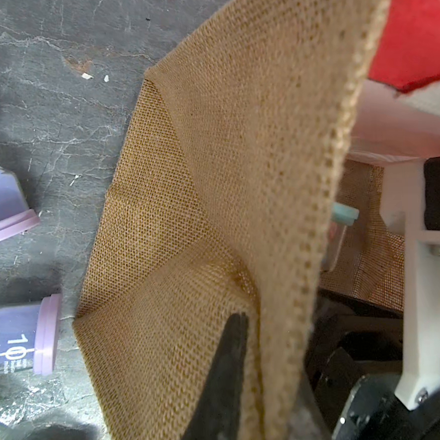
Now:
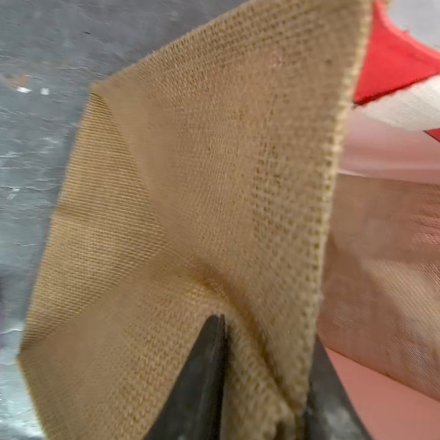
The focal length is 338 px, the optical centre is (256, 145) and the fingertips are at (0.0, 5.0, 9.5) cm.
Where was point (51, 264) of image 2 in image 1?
[104, 241]
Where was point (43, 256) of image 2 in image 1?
[98, 233]
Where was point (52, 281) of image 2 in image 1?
[104, 257]
